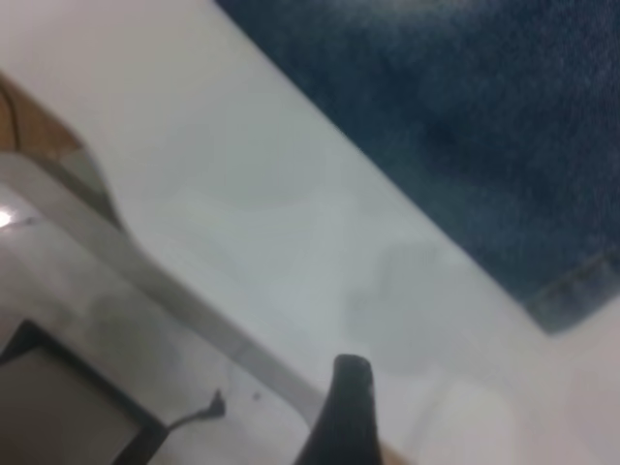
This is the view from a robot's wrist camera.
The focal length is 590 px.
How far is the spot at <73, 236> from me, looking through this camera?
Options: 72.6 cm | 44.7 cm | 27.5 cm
27.5 cm
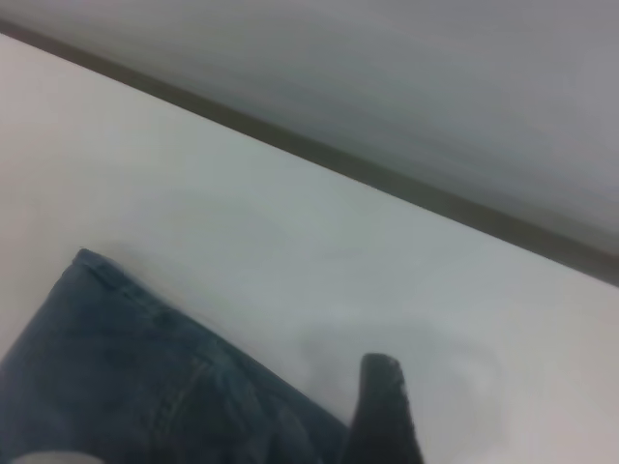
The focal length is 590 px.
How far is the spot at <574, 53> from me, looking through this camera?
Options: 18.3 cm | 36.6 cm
36.6 cm
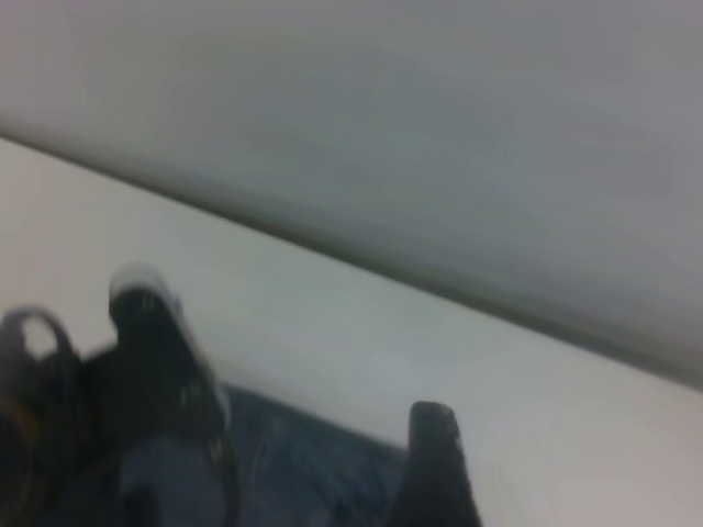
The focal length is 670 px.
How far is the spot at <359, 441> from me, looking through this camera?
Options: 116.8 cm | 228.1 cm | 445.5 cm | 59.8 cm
59.8 cm
